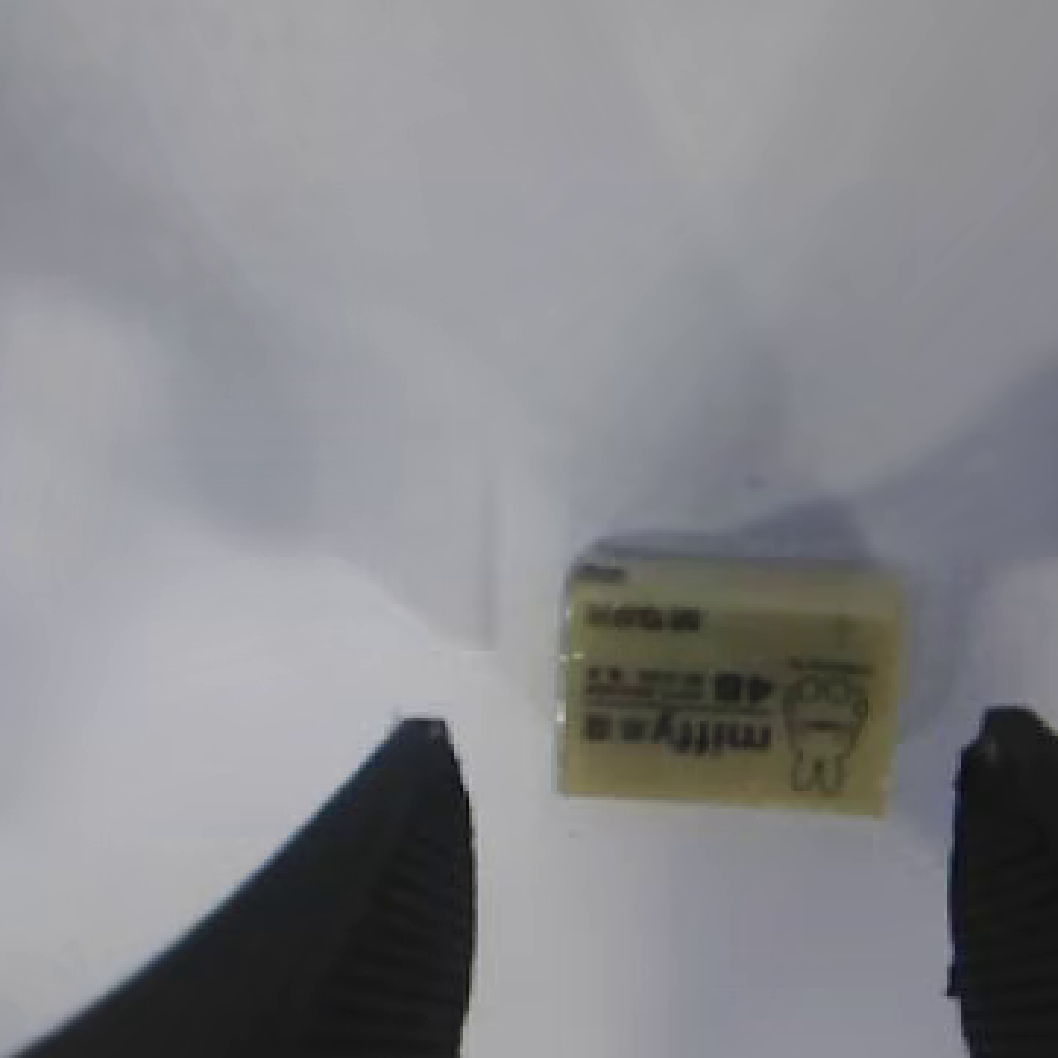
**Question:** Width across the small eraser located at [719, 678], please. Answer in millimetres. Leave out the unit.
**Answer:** 31

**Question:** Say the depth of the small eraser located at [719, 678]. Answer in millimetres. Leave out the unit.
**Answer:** 134

